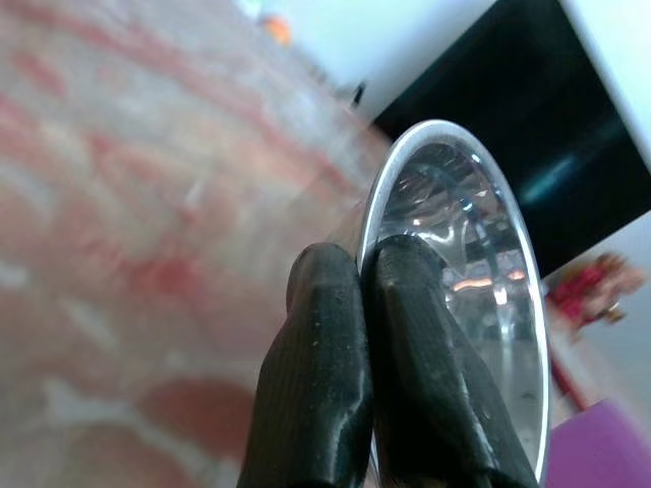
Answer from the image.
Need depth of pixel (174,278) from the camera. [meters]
approximately 0.177 meters

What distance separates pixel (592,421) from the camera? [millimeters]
approximately 250 millimeters

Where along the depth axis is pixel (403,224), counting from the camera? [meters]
approximately 0.170 meters

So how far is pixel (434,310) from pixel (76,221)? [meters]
approximately 0.151 meters

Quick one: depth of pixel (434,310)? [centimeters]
approximately 6.7 centimeters

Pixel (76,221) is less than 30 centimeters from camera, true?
yes

